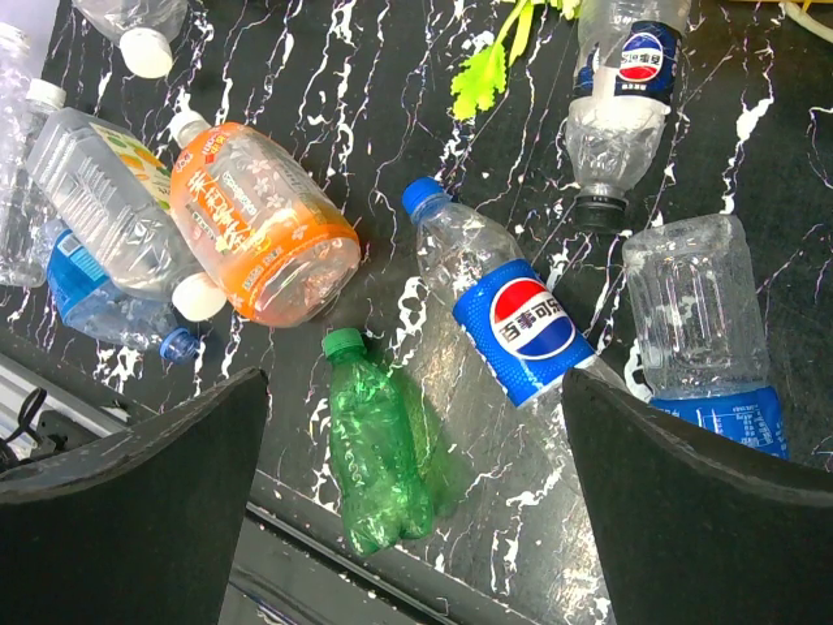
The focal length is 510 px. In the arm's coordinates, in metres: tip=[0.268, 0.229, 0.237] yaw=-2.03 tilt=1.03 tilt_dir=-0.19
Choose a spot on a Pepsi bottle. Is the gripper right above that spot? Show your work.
Pepsi bottle: pixel (514, 313)
Spot straight below the gripper: (535, 377)
Offset right in the image ~ -0.011 m
Offset up in the image ~ 0.038 m
Image right, in the arm's axes = (cos(yaw), sin(yaw)) = (cos(-2.03), sin(-2.03)) = (-0.443, -0.896)
Image up, in the arm's axes = (-sin(yaw), cos(yaw)) = (0.896, -0.443)
Move = offset right * image right + offset up * image up = -0.011 * (-0.443, -0.896) + 0.038 * (0.896, -0.443) = (0.039, -0.007) m
Goal = tip + move = (0.268, 0.229) + (0.039, -0.007) = (0.307, 0.222) m
Length of the move = sqrt(0.039**2 + (-0.007)**2) = 0.040 m
Lined up (within 0.02 m)? 0.040 >= 0.02, so no
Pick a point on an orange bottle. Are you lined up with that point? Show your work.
Orange bottle: pixel (260, 228)
Spot straight below the gripper: (535, 377)
Offset right in the image ~ -0.184 m
Offset up in the image ~ 0.105 m
Image right, in the arm's axes = (cos(yaw), sin(yaw)) = (cos(-2.03), sin(-2.03)) = (-0.443, -0.896)
Image up, in the arm's axes = (-sin(yaw), cos(yaw)) = (0.896, -0.443)
Move = offset right * image right + offset up * image up = -0.184 * (-0.443, -0.896) + 0.105 * (0.896, -0.443) = (0.176, 0.118) m
Goal = tip + move = (0.268, 0.229) + (0.176, 0.118) = (0.444, 0.347) m
Length of the move = sqrt(0.176**2 + 0.118**2) = 0.212 m
Lined up (within 0.02 m)? 0.212 >= 0.02, so no
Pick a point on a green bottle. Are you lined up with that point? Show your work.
Green bottle: pixel (378, 449)
Spot straight below the gripper: (535, 377)
Offset right in the image ~ -0.108 m
Offset up in the image ~ -0.048 m
Image right, in the arm's axes = (cos(yaw), sin(yaw)) = (cos(-2.03), sin(-2.03)) = (-0.443, -0.896)
Image up, in the arm's axes = (-sin(yaw), cos(yaw)) = (0.896, -0.443)
Move = offset right * image right + offset up * image up = -0.108 * (-0.443, -0.896) + (-0.048) * (0.896, -0.443) = (0.005, 0.118) m
Goal = tip + move = (0.268, 0.229) + (0.005, 0.118) = (0.273, 0.347) m
Length of the move = sqrt(0.005**2 + 0.118**2) = 0.118 m
Lined up (within 0.02 m)? 0.118 >= 0.02, so no
